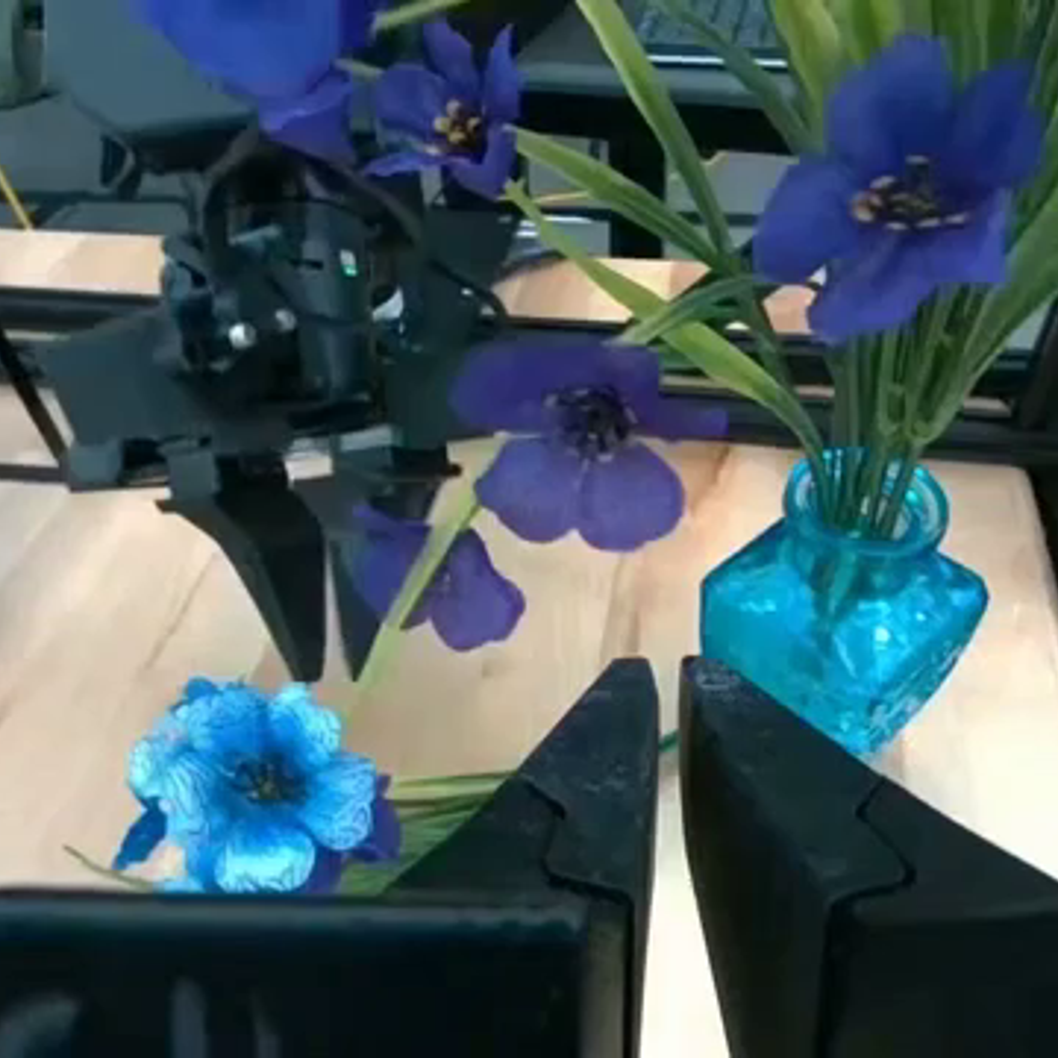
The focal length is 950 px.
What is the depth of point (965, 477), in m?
0.462
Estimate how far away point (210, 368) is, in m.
0.252
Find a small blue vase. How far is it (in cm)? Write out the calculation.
Location: (844, 615)
Edges: (768, 532), (957, 656)
Size in the image = √((957 − 768)² + (656 − 532)²) = 226 px
True size ≈ 6.8 cm
Distance from the camera = focal length × true size ÷ size in the image = 950 × 6.8 ÷ 226 = 28.6 cm
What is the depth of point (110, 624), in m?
0.419
